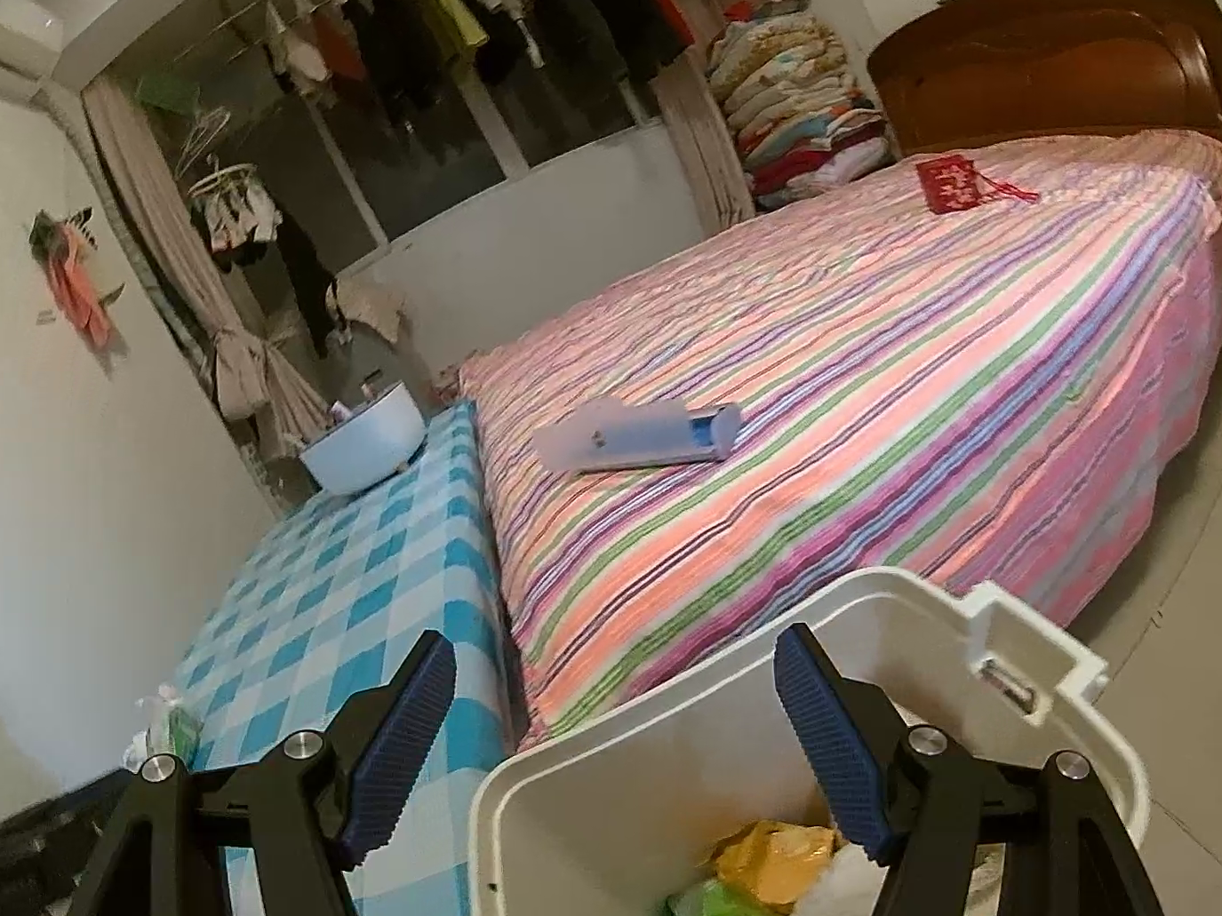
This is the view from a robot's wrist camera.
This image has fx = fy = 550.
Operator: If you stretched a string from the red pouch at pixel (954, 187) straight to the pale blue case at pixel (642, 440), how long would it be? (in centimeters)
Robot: The distance is about 79.6 centimeters.
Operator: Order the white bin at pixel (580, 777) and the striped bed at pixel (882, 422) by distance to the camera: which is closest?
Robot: The white bin is closer to the camera.
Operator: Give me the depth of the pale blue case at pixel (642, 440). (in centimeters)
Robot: 37.9 centimeters from the camera.
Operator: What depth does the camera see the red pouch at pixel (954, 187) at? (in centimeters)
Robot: 68.7 centimeters, roughly.
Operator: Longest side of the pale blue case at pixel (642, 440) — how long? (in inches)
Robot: 6.6 inches.
